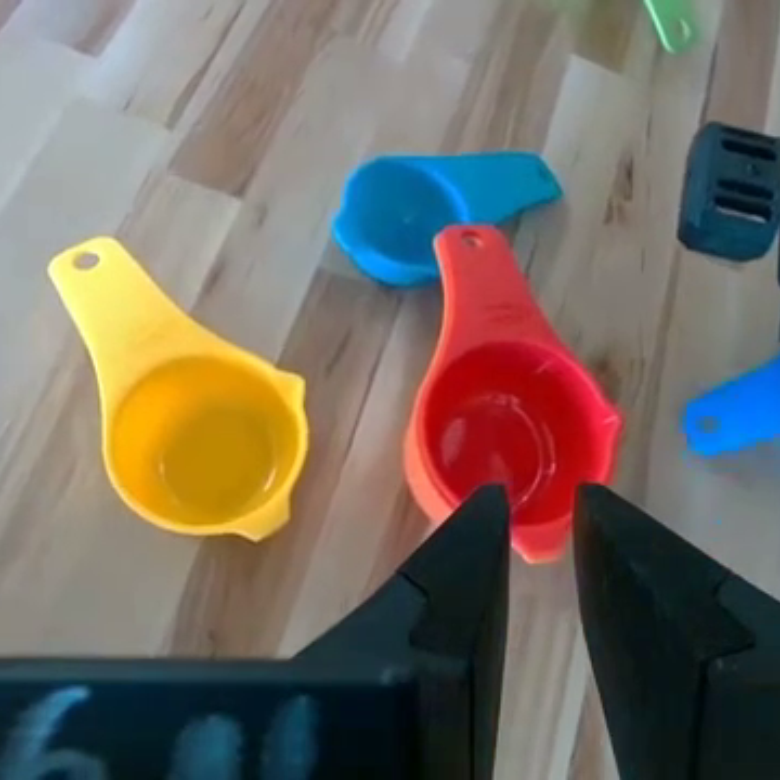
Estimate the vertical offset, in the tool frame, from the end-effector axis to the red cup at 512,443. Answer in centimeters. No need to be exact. down: 7
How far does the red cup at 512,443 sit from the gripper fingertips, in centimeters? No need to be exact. 20
